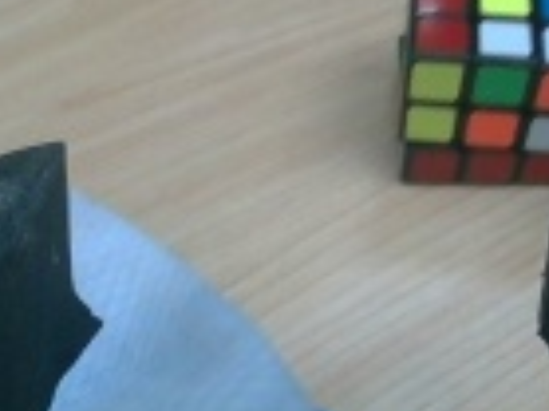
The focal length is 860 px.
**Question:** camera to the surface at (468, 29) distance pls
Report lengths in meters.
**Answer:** 0.26 m

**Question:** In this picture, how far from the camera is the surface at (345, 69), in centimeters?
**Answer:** 33 cm

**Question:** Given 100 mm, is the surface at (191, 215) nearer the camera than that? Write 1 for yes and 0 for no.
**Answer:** 0

